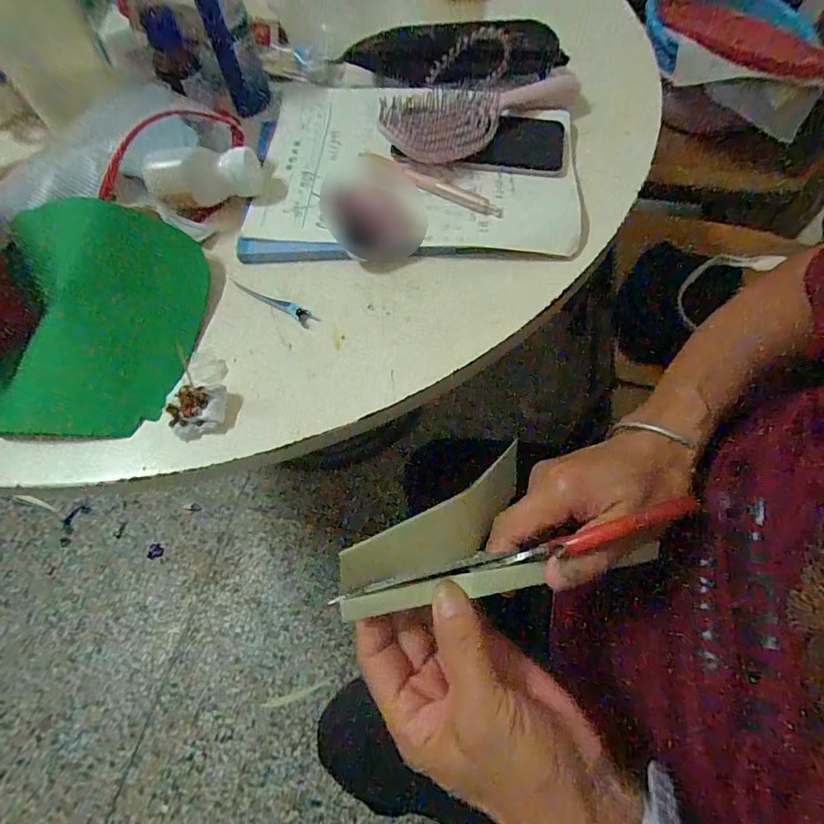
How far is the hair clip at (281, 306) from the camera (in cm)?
38.0
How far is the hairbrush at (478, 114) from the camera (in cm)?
44.1
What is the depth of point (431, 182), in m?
0.408
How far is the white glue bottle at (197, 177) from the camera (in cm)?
41.3
